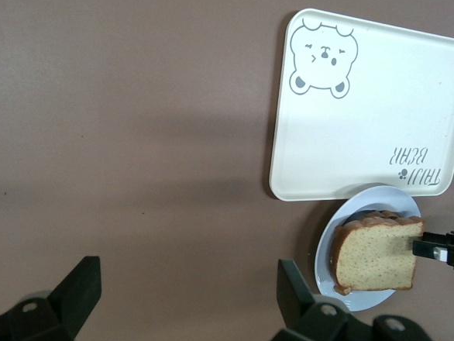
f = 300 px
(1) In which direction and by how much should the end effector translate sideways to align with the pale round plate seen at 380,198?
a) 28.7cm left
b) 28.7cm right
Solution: b
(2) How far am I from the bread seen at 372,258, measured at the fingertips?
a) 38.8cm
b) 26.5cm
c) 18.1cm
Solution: a
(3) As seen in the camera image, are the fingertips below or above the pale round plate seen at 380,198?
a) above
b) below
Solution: b
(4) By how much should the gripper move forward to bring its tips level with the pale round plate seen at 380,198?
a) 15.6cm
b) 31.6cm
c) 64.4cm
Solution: b
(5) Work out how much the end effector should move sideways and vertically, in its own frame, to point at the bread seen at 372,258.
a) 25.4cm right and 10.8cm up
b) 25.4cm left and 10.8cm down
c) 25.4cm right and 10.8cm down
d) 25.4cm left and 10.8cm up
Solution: c
